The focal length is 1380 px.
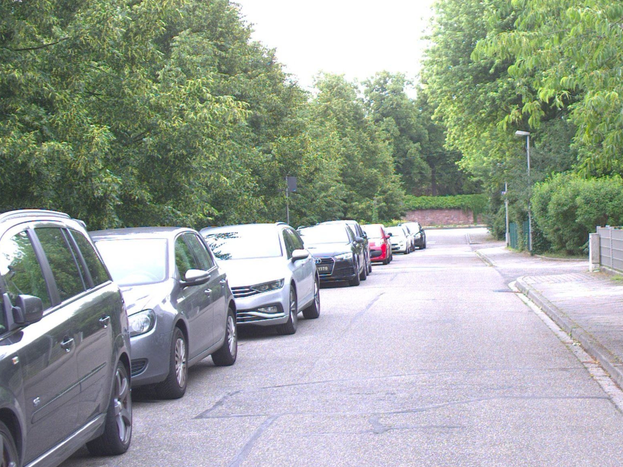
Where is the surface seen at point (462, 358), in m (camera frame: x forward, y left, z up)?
(14.19, -1.55, -1.28)

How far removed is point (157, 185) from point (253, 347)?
17.9 ft

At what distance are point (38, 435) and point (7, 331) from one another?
1.72 feet

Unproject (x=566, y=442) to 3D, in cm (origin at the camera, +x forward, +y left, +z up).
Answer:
(908, -168, -137)

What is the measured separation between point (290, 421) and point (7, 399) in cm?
412

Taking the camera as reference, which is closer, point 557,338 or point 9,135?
point 557,338

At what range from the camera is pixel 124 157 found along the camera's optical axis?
21364 mm

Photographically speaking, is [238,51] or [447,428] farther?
[238,51]

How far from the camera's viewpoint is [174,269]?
12.5 m

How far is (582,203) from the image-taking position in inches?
1681

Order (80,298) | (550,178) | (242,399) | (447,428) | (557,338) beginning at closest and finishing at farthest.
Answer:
(80,298)
(447,428)
(242,399)
(557,338)
(550,178)

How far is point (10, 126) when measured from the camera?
59.7 ft

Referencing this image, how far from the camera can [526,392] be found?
38.0 ft

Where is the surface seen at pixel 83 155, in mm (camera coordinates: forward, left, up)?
(18006, 2962, 1012)

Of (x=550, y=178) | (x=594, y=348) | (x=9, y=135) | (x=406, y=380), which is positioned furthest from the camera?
(x=550, y=178)

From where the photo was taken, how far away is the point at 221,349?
43.3ft

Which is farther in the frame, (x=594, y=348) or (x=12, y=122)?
(x=12, y=122)

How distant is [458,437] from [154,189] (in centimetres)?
1209

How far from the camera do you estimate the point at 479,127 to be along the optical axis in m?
61.7

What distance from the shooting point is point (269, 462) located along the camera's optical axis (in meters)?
8.47

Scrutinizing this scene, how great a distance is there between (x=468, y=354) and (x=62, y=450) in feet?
25.9

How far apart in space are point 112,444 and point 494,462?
2443 mm

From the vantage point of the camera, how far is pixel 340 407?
10833 mm
